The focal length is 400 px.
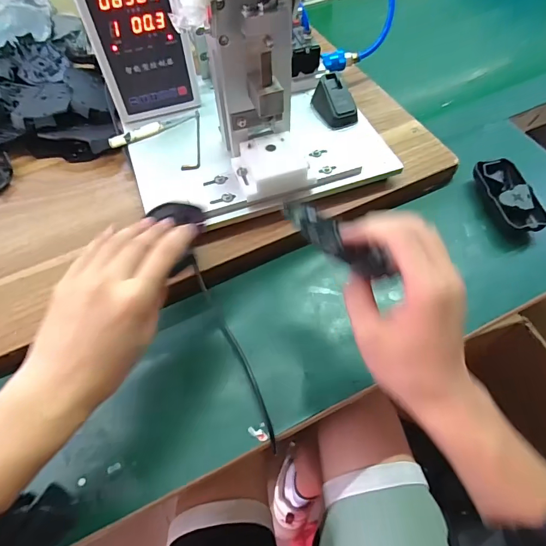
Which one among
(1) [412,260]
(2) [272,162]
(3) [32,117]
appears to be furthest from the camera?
(3) [32,117]

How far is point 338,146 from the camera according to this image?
1.610ft

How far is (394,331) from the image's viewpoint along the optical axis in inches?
10.74

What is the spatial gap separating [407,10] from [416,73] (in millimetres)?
163

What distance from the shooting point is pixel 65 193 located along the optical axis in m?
0.506

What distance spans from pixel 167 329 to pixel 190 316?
0.095ft

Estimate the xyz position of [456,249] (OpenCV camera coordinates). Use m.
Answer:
(0.222, -0.029, 0.491)

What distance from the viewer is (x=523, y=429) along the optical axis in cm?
91.4

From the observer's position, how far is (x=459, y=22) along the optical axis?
1.044 metres

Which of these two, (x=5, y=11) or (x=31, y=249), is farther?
(x=5, y=11)

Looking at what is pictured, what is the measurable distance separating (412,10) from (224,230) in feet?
3.164

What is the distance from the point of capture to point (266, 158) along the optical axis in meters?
0.437

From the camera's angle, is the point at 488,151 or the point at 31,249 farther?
the point at 488,151

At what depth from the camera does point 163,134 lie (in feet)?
1.707

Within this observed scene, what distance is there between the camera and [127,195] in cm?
49.8

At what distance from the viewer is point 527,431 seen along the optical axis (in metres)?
0.909

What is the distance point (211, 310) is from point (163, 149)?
214 millimetres

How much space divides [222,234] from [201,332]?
113 millimetres

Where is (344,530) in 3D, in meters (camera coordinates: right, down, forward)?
(0.083, 0.300, 0.471)

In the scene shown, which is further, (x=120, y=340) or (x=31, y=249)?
(x=31, y=249)

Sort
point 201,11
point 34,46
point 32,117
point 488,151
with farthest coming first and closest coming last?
point 34,46
point 488,151
point 32,117
point 201,11

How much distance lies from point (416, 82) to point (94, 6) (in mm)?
987

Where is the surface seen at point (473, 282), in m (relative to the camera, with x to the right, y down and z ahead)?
(0.235, 0.011, 0.476)
